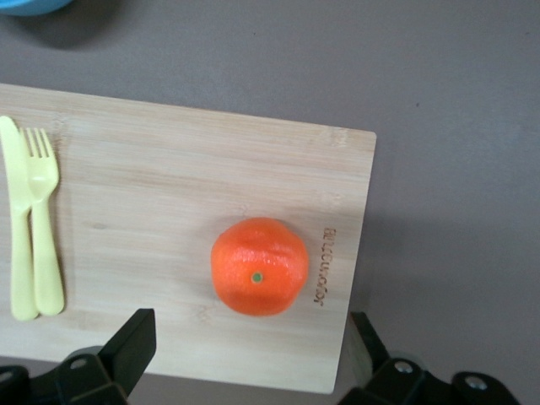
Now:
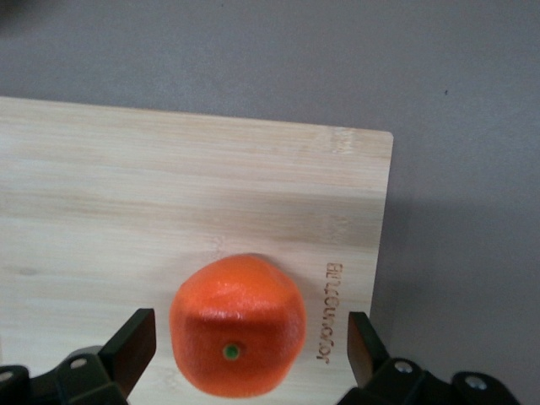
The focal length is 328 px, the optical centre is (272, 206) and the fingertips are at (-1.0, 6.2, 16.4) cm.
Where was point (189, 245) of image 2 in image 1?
[222, 210]
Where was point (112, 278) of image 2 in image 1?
[163, 234]
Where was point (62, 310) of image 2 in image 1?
[123, 257]
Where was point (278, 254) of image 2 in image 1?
[288, 219]
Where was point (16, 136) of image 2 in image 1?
[98, 124]
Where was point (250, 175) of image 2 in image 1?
[270, 159]
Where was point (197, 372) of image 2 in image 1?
[231, 293]
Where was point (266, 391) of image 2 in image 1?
[277, 312]
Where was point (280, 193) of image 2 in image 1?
[292, 174]
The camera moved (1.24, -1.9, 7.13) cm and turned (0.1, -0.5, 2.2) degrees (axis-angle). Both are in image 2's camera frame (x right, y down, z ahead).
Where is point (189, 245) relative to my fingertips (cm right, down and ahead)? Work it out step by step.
Same point in image 1: (222, 210)
Lens distortion: small
With the camera's turn undone = (222, 210) rotated by (-0.1, 0.5, -2.2) degrees = (225, 212)
Disparity in x = 225 − 189 = 36 px
Pixels from centre = 225 − 272 = -47 px
Depth = (focal length × move right − pixels from centre × move ahead) / disparity = (328 × 1.24 − (-47) × 7.13) / 36 = (406.72 − (-335.11)) / 36 = 741.83 / 36 = 20.6 cm
Right of the camera = (x − centre x) × depth / focal length = (189 − 272) × 20.6 / 328 = -5.2 cm
Down from the camera = (y − centre y) × depth / focal length = (245 − 206) × 20.6 / 328 = 2.4 cm
Offset = (right, down, depth) − fingertips = (-5.2, 2.4, 20.6) − (-1.0, 6.2, 16.4) = (-4.2, -3.8, 4.2) cm
Between the fingers? no
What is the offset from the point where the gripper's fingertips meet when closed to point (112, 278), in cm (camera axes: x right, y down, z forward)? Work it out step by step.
Same point in image 1: (163, 234)
Lens distortion: small
With the camera's turn undone = (163, 234) rotated by (-0.1, 0.5, -2.2) degrees = (167, 239)
Disparity in x = 167 − 112 = 55 px
Pixels from centre = 167 − 272 = -105 px
Depth = (focal length × move right − pixels from centre × move ahead) / disparity = (328 × 1.24 − (-105) × 7.13) / 55 = (406.72 − (-748.65)) / 55 = 1155.37 / 55 = 21.0 cm
Right of the camera = (x − centre x) × depth / focal length = (112 − 272) × 21.0 / 328 = -10.2 cm
Down from the camera = (y − centre y) × depth / focal length = (278 − 206) × 21.0 / 328 = 4.6 cm
Offset = (right, down, depth) − fingertips = (-10.2, 4.6, 21.0) − (-1.0, 6.2, 16.4) = (-9.2, -1.6, 4.6) cm
Between the fingers? no
